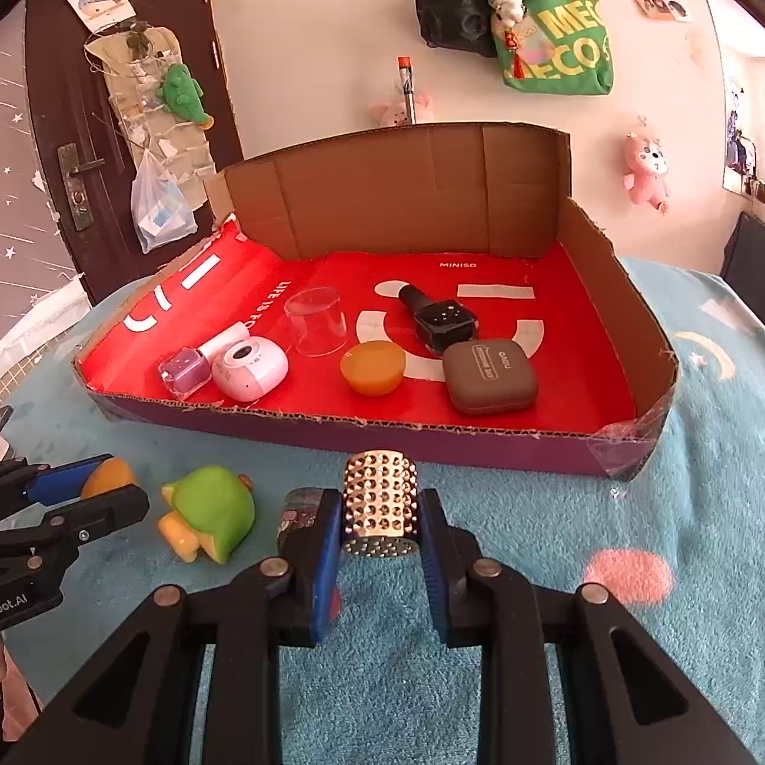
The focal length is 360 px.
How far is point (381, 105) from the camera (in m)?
0.845
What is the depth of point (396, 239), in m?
0.343
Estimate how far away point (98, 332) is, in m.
0.218
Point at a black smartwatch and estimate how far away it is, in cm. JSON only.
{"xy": [439, 321], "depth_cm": 21.8}
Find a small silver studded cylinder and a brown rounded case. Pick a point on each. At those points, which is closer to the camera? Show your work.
Small silver studded cylinder: pixel (381, 509), depth ≈ 10.9 cm
Brown rounded case: pixel (489, 375), depth ≈ 17.9 cm
Compare the depths: 10.9 < 17.9
Answer: small silver studded cylinder
